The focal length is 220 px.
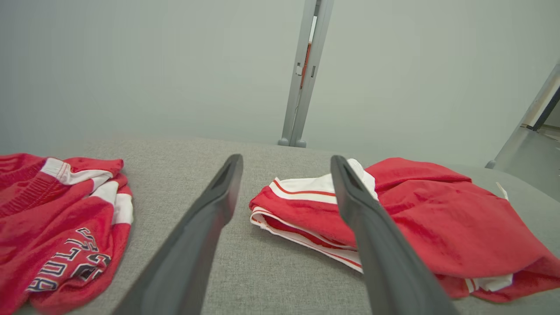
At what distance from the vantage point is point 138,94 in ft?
2.138

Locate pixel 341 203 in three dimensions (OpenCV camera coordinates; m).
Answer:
(0.026, 0.022, 0.088)

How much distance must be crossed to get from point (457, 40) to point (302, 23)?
1.721 feet

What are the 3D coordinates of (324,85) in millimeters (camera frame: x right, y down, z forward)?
(148, -217, 702)

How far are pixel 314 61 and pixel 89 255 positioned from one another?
669 mm

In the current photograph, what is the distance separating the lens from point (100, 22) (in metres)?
0.546

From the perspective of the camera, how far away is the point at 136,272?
0.184 m

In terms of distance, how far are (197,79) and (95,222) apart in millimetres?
542

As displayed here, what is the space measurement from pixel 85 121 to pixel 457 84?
1.279 metres

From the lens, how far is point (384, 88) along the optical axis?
729 millimetres

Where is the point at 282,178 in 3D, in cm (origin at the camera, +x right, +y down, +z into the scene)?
(0.5, 4.3, 33.0)

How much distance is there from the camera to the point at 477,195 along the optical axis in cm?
24.2

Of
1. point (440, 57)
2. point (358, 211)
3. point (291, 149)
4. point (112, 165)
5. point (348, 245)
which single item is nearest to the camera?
point (358, 211)

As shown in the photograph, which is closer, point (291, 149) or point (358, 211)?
point (358, 211)

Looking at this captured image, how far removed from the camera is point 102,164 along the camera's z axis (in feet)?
0.833

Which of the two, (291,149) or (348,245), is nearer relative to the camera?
(348,245)

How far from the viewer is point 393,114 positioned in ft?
2.565

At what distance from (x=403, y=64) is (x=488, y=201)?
594 mm

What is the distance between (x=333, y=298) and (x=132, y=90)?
745 mm

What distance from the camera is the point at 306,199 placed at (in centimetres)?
23.1

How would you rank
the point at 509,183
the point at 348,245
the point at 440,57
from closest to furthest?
the point at 348,245 < the point at 509,183 < the point at 440,57

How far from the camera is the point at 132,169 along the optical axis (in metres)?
0.305

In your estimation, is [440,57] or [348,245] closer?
[348,245]
